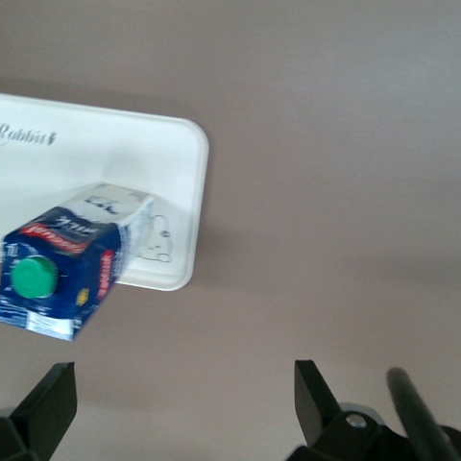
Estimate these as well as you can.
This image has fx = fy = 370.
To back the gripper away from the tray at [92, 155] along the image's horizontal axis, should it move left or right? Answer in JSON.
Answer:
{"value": "right"}
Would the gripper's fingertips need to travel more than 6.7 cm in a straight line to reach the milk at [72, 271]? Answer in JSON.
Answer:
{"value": true}
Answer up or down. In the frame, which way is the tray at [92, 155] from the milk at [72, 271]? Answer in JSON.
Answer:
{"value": "up"}
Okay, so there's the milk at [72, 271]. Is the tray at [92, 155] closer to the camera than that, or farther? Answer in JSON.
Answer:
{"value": "farther"}
